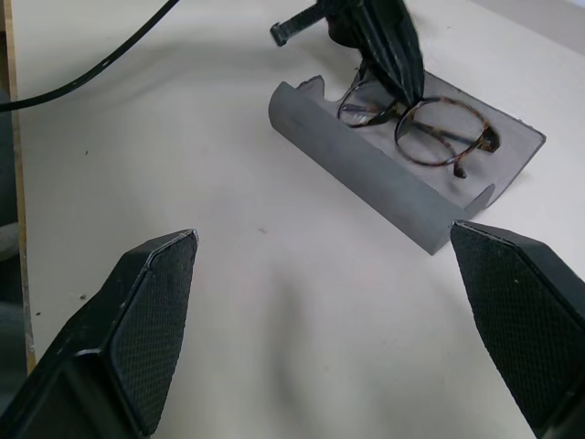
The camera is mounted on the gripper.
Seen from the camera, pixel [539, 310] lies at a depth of 2.6 inches.
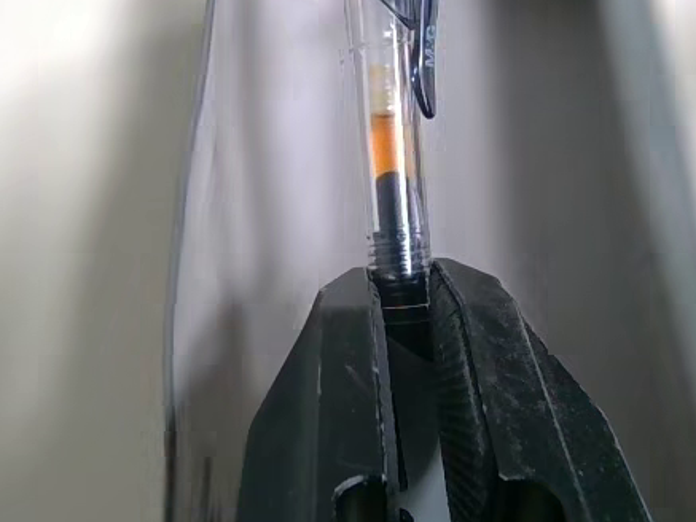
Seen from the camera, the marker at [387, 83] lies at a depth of 4.0 inches.
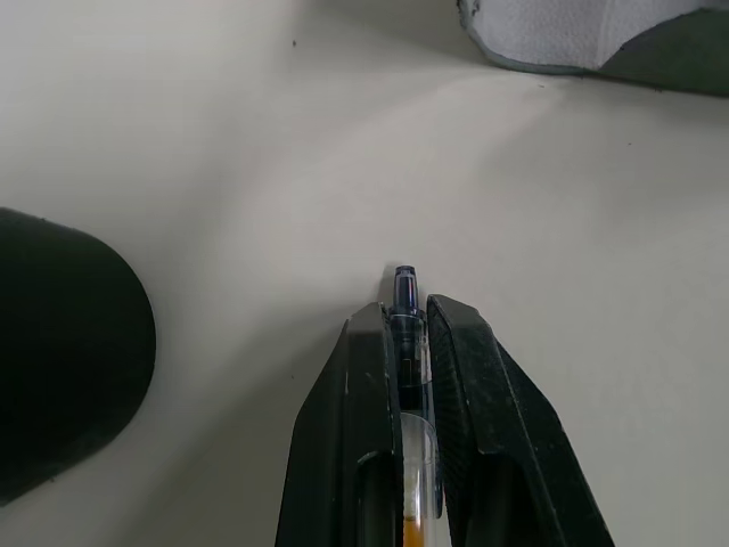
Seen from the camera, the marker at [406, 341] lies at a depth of 3.8 inches.
